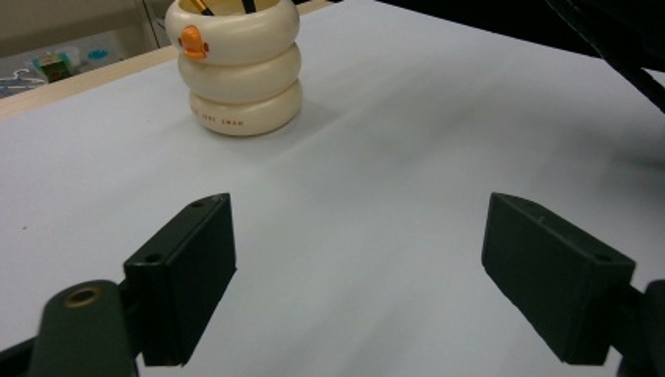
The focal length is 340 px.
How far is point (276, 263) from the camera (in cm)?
20.9
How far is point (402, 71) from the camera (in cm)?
39.4
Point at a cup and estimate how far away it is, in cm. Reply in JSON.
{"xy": [239, 57], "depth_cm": 24.3}
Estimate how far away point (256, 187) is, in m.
0.256
